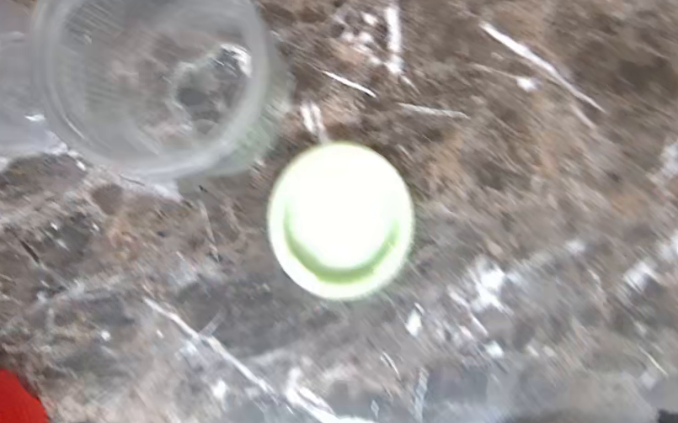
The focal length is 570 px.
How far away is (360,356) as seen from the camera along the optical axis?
0.335 m

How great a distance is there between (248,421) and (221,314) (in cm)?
5.8

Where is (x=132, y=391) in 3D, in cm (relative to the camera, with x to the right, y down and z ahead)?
(-11.2, 8.9, 33.6)

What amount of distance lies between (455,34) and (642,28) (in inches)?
4.50

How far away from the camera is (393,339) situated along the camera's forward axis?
0.334 m

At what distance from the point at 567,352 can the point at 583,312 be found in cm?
2.4

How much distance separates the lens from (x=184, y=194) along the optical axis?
0.327m

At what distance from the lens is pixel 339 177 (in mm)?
316

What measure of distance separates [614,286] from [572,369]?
51 millimetres

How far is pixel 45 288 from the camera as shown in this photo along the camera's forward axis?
332 millimetres

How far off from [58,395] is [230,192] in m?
0.138

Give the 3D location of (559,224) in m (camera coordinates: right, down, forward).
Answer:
(0.131, 0.006, 0.328)

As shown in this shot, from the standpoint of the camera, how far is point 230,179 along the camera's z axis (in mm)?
327

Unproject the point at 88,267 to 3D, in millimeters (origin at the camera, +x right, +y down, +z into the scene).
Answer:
(-137, 27, 331)

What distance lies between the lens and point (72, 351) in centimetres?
33.5

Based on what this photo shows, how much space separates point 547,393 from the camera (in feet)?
1.102

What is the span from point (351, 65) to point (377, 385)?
0.172 meters

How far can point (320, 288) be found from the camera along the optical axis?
1.037ft
